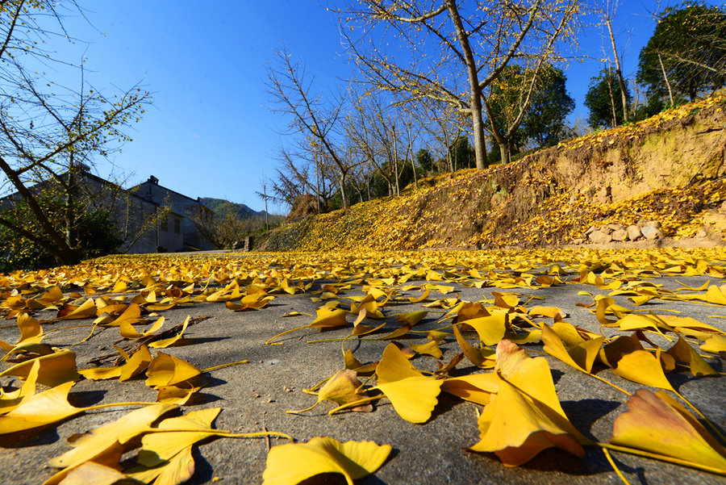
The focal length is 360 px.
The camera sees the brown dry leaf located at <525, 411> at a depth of 6.0in.
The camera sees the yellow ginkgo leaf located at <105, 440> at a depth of 6.1in.
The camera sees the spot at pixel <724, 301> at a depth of 7.3in.
